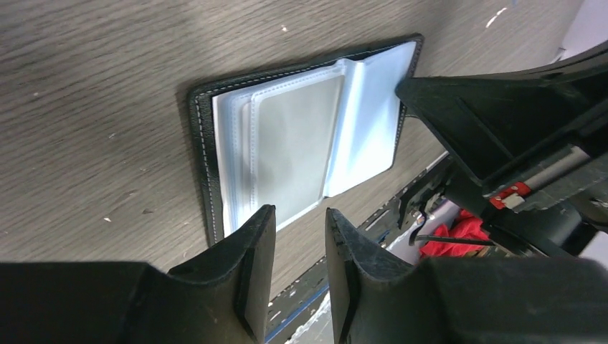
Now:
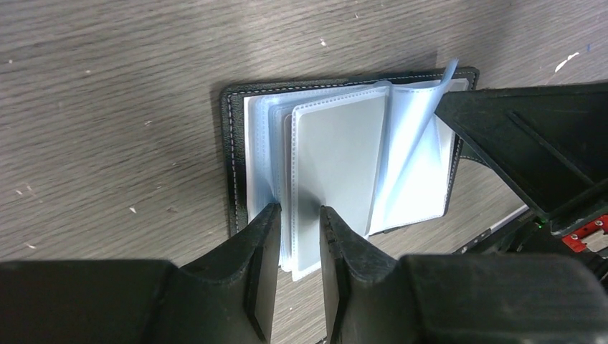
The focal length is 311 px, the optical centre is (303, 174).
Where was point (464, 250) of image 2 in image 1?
[405, 190]
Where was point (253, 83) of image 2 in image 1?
[219, 80]
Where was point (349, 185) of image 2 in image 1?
[313, 161]
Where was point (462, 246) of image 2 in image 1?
[404, 187]
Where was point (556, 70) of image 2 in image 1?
[487, 26]
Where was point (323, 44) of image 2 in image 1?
[285, 29]
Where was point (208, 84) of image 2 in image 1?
[172, 86]
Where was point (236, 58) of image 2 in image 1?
[198, 56]
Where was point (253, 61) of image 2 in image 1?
[216, 57]
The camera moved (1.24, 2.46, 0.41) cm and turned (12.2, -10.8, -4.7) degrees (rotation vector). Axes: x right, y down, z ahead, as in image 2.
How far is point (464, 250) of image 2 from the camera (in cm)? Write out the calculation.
In image 1: (405, 190)
Lens distortion: small
Without the rotation = (405, 190) rotated by (-12.2, 10.8, 4.7) degrees = (476, 275)
Disparity in y = 275 - 250 = 25 px
Pixels from centre = 275 - 174 = 101 px
Depth = (focal length × move down - pixels from centre × move ahead) / disparity = (311 × 2.46 - 101 × 0.41) / 25 = (765.06 - 41.41) / 25 = 723.65 / 25 = 28.9 cm
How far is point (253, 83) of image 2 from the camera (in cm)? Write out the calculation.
In image 1: (219, 80)
Lens distortion: small
Without the rotation = (219, 80) rotated by (-12.2, 10.8, 4.7) degrees = (287, 147)
Disparity in y = 147 - 83 = 64 px
Pixels from centre = 147 - 174 = -27 px
Depth = (focal length × move down - pixels from centre × move ahead) / disparity = (311 × 2.46 - (-27) × 0.41) / 64 = (765.06 - (-11.07)) / 64 = 776.13 / 64 = 12.1 cm
